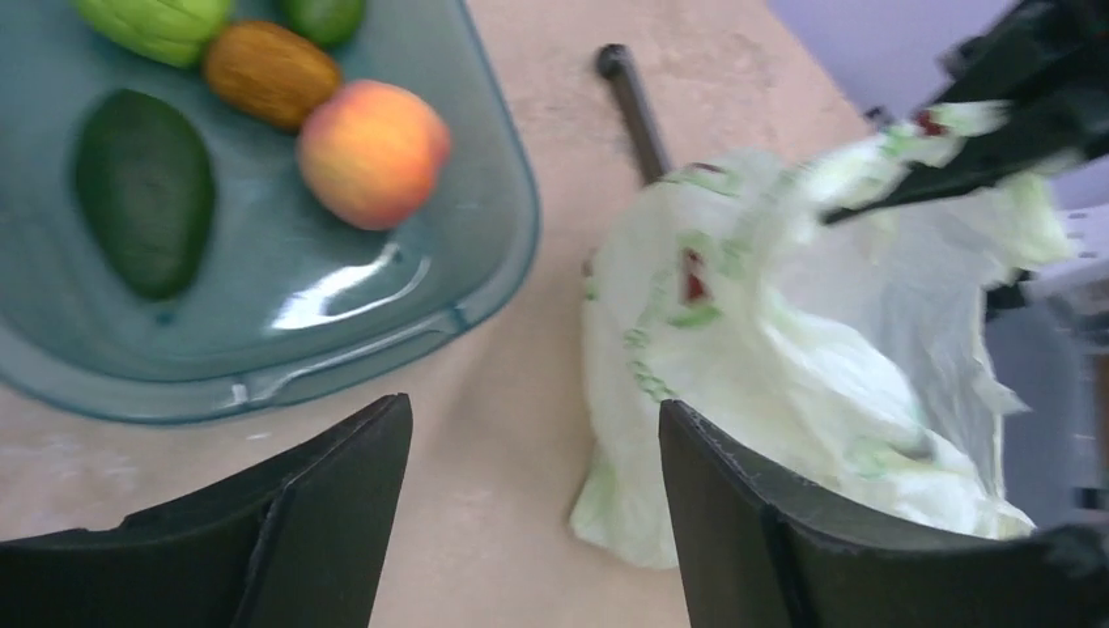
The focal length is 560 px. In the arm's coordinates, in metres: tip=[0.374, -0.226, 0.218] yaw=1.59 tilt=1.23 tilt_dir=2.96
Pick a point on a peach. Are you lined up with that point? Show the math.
Peach: at (375, 134)
Where the gripper would land if lowered vertically: (364, 466)
Offset right in the picture ≈ -0.030 m
Offset up in the picture ≈ 0.158 m
Picture right, in the arm's axes = (cos(yaw), sin(yaw)) = (cos(1.59), sin(1.59)) = (-0.019, 1.000)
Picture up, in the arm's axes = (-sin(yaw), cos(yaw)) = (-1.000, -0.019)
Move = offset right × picture right + offset up × picture up = -0.030 × (-0.019, 1.000) + 0.158 × (-1.000, -0.019) = (-0.157, -0.033) m
New position = tip + move = (0.374, -0.226) + (-0.157, -0.033) = (0.217, -0.259) m
Length of the move = √((-0.157)² + (-0.033)²) = 0.160 m
Lined up (within 0.02 m)? 0.160 ≥ 0.02, so no
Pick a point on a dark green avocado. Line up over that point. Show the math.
Dark green avocado: at (144, 182)
Where the gripper would land if lowered vertically: (364, 466)
Offset right in the picture ≈ -0.121 m
Offset up in the picture ≈ 0.112 m
Picture right, in the arm's axes = (cos(yaw), sin(yaw)) = (cos(1.59), sin(1.59)) = (-0.019, 1.000)
Picture up, in the arm's axes = (-sin(yaw), cos(yaw)) = (-1.000, -0.019)
Move = offset right × picture right + offset up × picture up = -0.121 × (-0.019, 1.000) + 0.112 × (-1.000, -0.019) = (-0.110, -0.123) m
New position = tip + move = (0.374, -0.226) + (-0.110, -0.123) = (0.264, -0.349) m
Length of the move = √((-0.110)² + (-0.123)²) = 0.165 m
Already lined up (within 0.02 m)? 0.165 ≥ 0.02, so no
